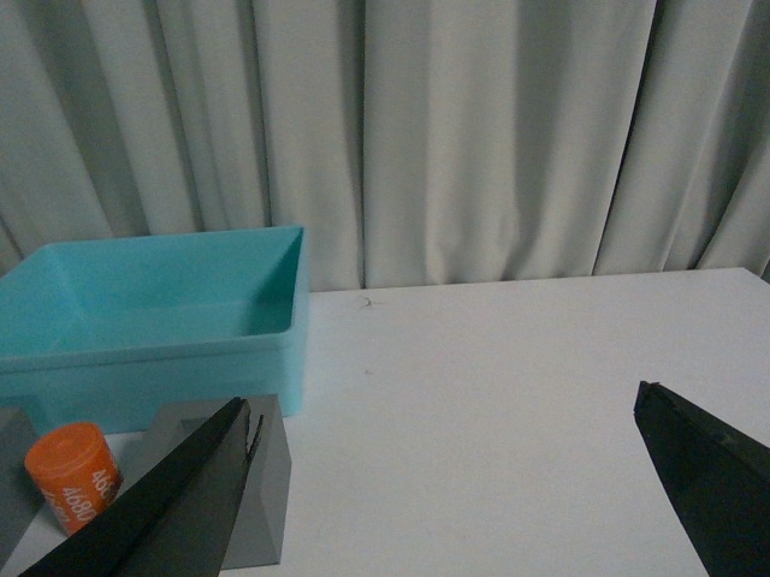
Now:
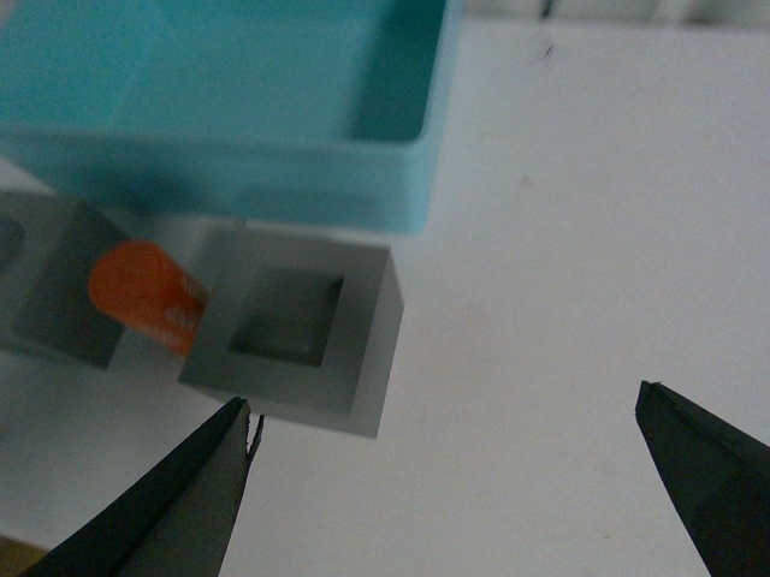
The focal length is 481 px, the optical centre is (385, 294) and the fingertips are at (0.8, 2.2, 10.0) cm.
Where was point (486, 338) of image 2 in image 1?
[358, 470]
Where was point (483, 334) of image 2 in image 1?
[355, 468]
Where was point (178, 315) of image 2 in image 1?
[102, 481]
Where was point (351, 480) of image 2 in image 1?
out of view
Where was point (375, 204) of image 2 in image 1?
[262, 386]
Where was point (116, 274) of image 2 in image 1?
[59, 443]
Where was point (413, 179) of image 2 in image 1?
[289, 360]
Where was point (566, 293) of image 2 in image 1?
[409, 432]
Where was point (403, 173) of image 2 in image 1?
[281, 354]
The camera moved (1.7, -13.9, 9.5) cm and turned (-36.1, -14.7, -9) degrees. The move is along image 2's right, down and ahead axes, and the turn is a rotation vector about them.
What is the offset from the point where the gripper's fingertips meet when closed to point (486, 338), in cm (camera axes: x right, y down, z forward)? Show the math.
Match in image 1: (358, 470)
Lens distortion: small
With the camera's turn undone = (358, 470) rotated by (36.1, 14.7, 9) degrees = (483, 160)
Disparity in y = 160 − 338 = -178 px
Pixels from centre = 160 − 294 = -134 px
Depth = (focal length × move down − pixels from centre × move ahead) ÷ disparity = (481 × (-13.9) − (-134) × 9.5) ÷ (-178) = (-6685.9 − (-1273)) ÷ (-178) = -5412.9 ÷ (-178) = 30.4 cm
Right of the camera = (x − centre x) × depth ÷ focal length = (486 − 385) × 30.4 ÷ 481 = 6.4 cm
Down from the camera = (y − centre y) × depth ÷ focal length = (338 − 294) × 30.4 ÷ 481 = 2.8 cm
Offset = (right, down, depth) − fingertips = (6.4, 2.8, 30.4) − (0.8, 2.2, 10.0) = (5.6, 0.6, 20.4) cm
Between the fingers? no
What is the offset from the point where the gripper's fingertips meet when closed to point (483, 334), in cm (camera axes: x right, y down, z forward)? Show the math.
Match in image 1: (355, 468)
Lens distortion: small
With the camera's turn undone = (355, 468) rotated by (36.1, 14.7, 9) degrees = (480, 157)
Disparity in y = 157 − 334 = -177 px
Pixels from centre = 157 − 294 = -137 px
Depth = (focal length × move down − pixels from centre × move ahead) ÷ disparity = (481 × (-13.9) − (-137) × 9.5) ÷ (-177) = (-6685.9 − (-1301.5)) ÷ (-177) = -5384.4 ÷ (-177) = 30.4 cm
Right of the camera = (x − centre x) × depth ÷ focal length = (483 − 385) × 30.4 ÷ 481 = 6.2 cm
Down from the camera = (y − centre y) × depth ÷ focal length = (334 − 294) × 30.4 ÷ 481 = 2.5 cm
Offset = (right, down, depth) − fingertips = (6.2, 2.5, 30.4) − (0.8, 2.2, 10.0) = (5.4, 0.3, 20.4) cm
Between the fingers? no
